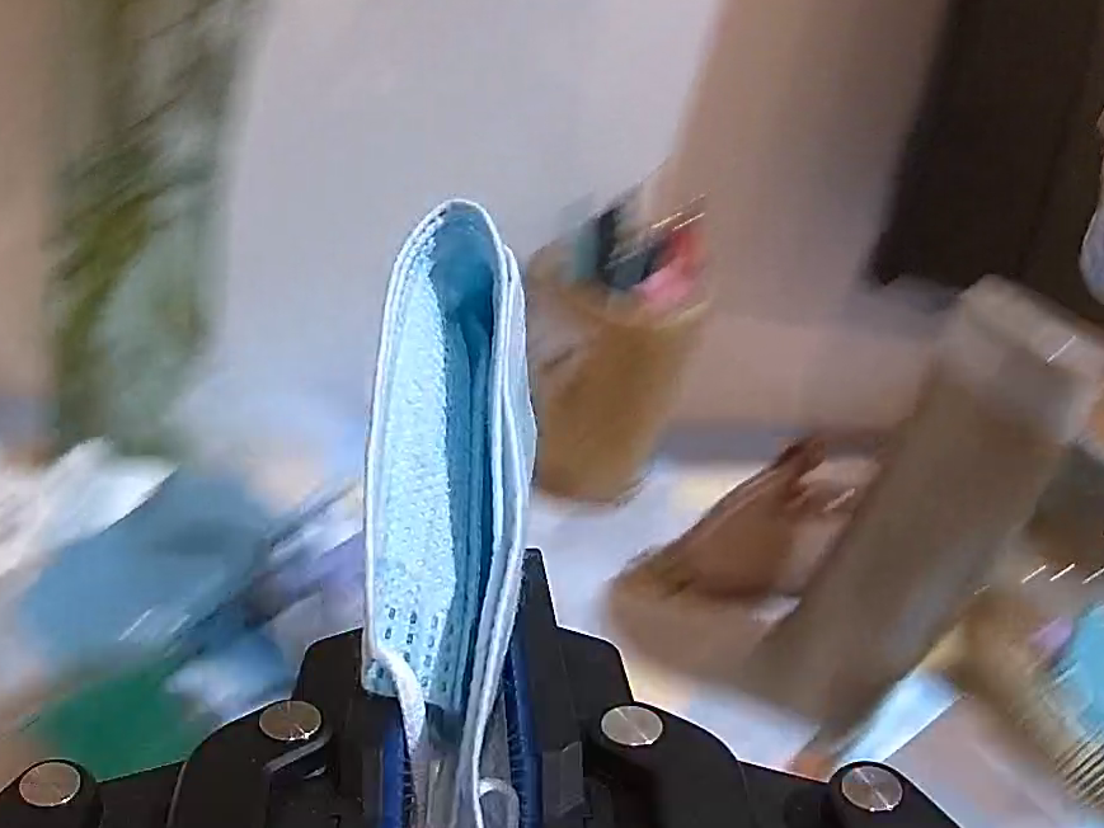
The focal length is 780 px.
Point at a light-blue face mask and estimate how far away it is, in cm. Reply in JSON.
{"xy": [455, 431], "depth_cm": 11.1}
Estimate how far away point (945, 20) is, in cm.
33.3
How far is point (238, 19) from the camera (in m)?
0.282
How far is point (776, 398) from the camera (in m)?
0.553
